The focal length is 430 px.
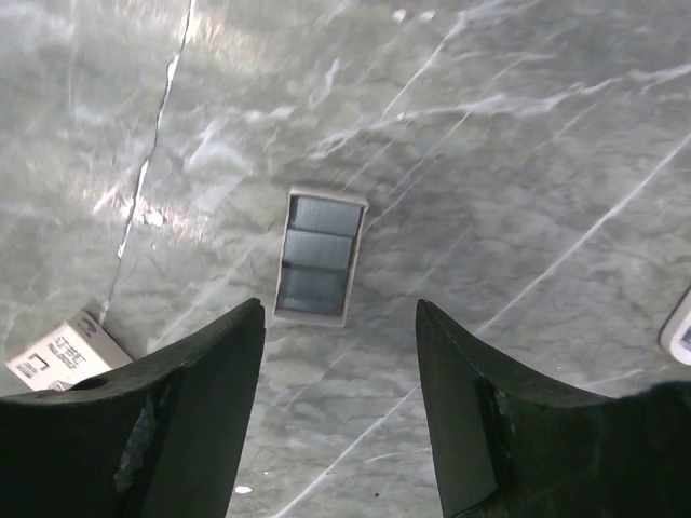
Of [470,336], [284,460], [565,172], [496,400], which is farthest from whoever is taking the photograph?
[284,460]

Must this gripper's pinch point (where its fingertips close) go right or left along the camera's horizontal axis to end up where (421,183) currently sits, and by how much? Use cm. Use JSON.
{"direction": "right", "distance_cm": 3.4}

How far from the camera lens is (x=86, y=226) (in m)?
0.166

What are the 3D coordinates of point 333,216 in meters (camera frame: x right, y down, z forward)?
(-0.008, -0.016, 0.164)

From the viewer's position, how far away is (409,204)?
0.584ft

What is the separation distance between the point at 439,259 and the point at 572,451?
0.466ft

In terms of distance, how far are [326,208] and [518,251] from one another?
90mm

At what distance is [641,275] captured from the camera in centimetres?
20.2

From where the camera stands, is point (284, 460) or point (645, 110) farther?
point (284, 460)

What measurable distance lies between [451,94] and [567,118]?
0.051 meters

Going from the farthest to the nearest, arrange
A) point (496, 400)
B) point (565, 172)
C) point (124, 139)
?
point (565, 172) → point (124, 139) → point (496, 400)

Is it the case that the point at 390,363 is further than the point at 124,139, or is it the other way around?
the point at 390,363

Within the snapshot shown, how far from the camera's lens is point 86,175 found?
160mm

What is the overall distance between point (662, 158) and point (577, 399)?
17.1cm

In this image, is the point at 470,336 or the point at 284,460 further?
the point at 284,460

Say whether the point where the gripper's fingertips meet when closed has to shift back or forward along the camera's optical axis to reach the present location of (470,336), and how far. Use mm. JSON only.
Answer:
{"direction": "back", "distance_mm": 40}

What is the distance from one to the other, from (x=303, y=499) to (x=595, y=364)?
16.6 centimetres

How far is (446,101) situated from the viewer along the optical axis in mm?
167

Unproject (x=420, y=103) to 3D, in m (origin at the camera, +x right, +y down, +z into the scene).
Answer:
(0.026, -0.060, 0.166)

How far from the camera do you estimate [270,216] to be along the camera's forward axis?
17.3 cm

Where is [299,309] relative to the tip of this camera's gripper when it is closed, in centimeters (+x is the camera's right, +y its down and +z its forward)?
(-1.7, 0.3, 2.7)

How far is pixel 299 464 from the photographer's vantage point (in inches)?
8.39

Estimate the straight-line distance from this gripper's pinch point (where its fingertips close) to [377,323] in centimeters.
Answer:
4.8

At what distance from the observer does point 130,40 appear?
148 mm

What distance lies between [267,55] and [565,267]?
0.515 ft

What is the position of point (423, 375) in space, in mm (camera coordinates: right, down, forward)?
(21, 36, 130)

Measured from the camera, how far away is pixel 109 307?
0.580 ft
